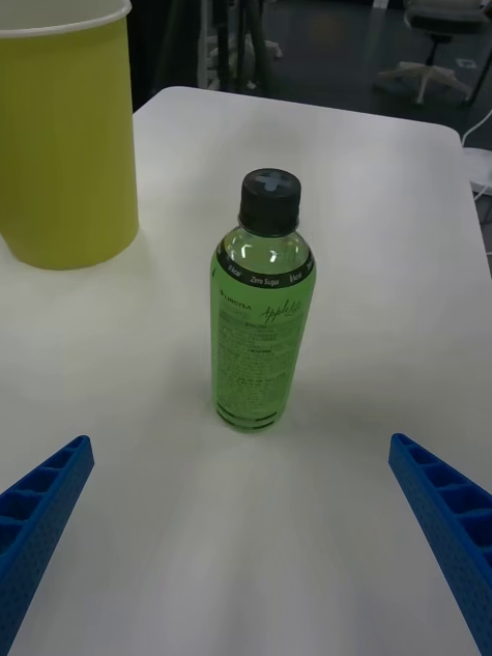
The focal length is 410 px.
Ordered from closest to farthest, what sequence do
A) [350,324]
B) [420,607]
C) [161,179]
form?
[420,607] < [350,324] < [161,179]

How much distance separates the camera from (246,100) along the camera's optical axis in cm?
83.7

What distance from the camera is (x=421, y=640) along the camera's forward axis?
0.245 meters

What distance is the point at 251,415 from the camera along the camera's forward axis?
1.021 ft

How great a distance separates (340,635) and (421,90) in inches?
141.30

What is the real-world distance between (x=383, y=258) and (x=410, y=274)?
1.51 inches

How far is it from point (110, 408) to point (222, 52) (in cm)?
158.3

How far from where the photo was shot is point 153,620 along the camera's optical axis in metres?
0.246

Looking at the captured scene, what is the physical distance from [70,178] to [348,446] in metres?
0.348

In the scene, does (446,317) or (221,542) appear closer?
(221,542)

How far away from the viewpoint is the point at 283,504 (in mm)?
297

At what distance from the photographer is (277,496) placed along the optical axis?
0.984 feet

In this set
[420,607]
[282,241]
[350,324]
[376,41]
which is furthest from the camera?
[376,41]

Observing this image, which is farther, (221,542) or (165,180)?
(165,180)

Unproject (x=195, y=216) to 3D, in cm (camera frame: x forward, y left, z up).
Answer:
(54.5, 6.8, 15.0)

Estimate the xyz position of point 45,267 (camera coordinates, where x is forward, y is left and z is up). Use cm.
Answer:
(45.7, 22.7, 6.8)

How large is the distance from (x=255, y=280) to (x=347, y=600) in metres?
0.212

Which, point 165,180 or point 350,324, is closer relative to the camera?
point 350,324

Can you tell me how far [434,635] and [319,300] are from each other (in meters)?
0.298

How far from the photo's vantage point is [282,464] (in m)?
0.317

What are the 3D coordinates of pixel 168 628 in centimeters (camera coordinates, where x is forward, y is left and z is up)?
(24.3, 4.7, -18.2)

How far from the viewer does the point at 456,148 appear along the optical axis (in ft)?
2.374

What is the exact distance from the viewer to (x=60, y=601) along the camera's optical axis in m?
0.250
